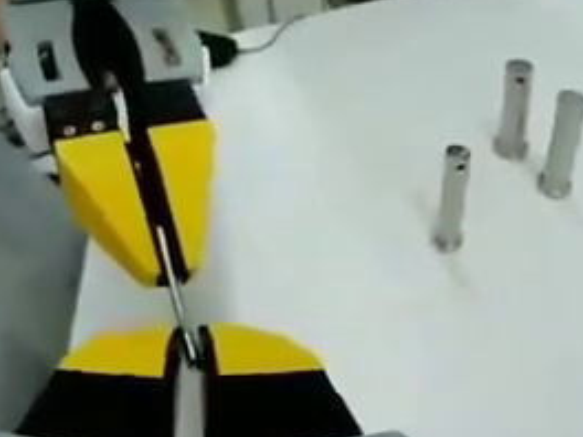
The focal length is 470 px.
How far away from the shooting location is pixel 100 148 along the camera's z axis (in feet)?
0.40

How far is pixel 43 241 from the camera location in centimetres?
28.0

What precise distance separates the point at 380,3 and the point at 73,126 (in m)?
0.51

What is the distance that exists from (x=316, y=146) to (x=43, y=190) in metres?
0.20

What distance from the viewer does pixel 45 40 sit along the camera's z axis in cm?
14.2

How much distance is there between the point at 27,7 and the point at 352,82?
0.30 m

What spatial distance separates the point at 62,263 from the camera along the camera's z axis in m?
0.29

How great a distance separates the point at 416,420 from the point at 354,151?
0.651 ft

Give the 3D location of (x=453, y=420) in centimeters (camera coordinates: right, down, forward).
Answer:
(7.5, 9.1, 18.6)

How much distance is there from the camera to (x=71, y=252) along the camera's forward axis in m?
0.30

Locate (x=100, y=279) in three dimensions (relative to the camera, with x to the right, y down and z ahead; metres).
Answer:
(-0.114, 0.041, 0.269)

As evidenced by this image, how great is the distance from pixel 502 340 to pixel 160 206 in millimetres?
178

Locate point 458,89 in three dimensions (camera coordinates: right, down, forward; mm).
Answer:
(146, -101, 373)

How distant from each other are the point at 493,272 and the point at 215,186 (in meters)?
0.19

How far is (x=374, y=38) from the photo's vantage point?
46.6 cm

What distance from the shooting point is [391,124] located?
0.35 meters

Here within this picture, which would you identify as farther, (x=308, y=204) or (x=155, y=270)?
(x=308, y=204)

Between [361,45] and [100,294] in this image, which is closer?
[100,294]

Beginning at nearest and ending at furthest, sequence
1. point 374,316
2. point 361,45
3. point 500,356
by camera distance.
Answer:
point 500,356 < point 374,316 < point 361,45

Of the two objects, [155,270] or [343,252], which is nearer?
[155,270]

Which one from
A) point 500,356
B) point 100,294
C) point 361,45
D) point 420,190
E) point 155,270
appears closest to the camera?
point 155,270

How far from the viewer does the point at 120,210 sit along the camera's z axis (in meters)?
0.12

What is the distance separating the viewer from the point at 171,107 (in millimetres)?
140
